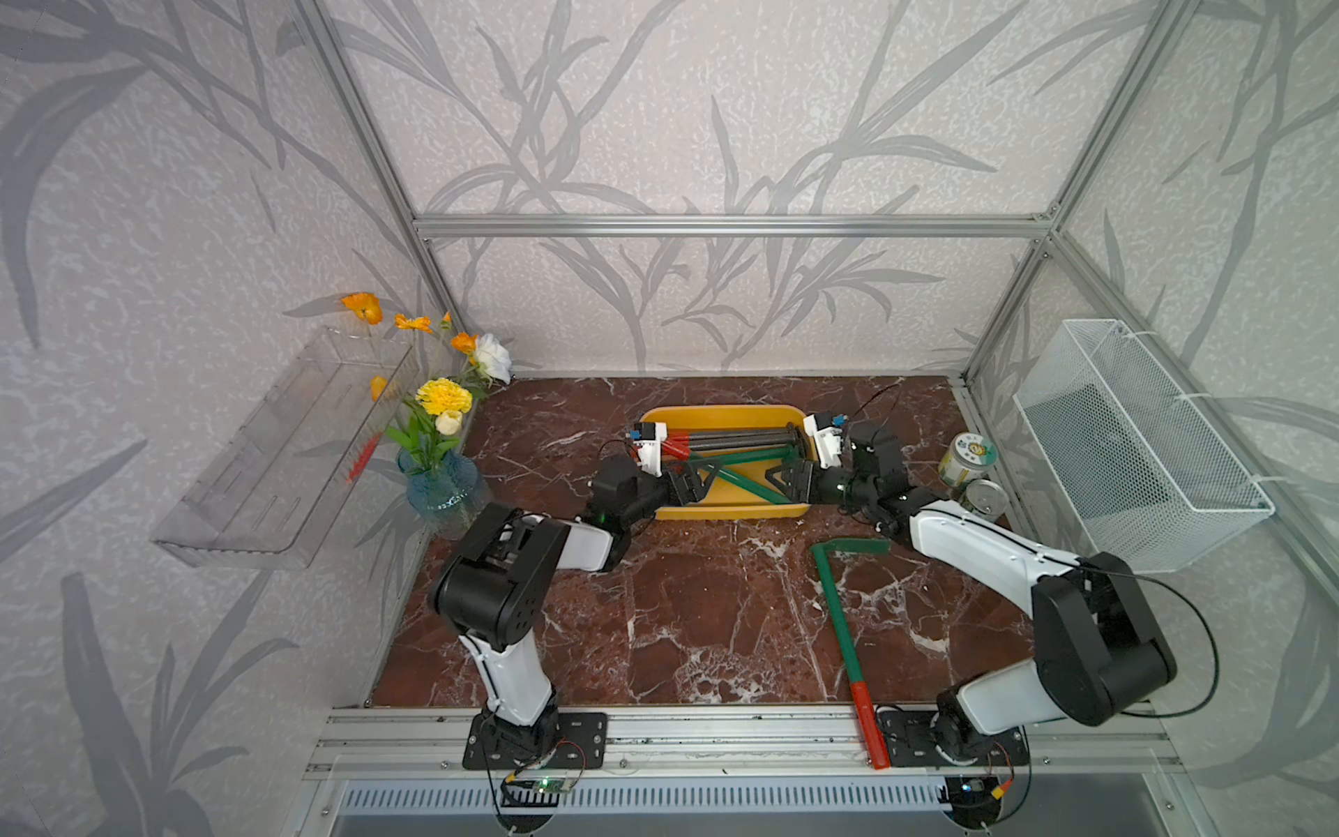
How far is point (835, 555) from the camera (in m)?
0.938
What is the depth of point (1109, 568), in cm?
46.5
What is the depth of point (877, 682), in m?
0.804
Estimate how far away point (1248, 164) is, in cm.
64.4
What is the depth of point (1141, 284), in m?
0.804
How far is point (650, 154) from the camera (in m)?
0.886
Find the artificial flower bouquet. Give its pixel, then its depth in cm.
(445, 395), 77.2 cm
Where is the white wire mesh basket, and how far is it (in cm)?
(1169, 505), 60.8 cm
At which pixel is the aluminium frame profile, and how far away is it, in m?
(429, 227), 0.950 m
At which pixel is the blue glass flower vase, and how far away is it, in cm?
(441, 488), 89.1 cm
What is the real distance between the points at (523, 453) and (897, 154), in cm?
92.1
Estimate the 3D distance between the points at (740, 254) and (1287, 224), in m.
0.760
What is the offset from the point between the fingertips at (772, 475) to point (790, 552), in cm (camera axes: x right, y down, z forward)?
4.4, 15.2, 8.1
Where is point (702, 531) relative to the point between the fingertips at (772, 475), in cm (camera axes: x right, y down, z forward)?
-11.8, 11.8, 11.1
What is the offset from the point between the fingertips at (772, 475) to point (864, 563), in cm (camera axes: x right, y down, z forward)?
17.6, 16.8, 6.8
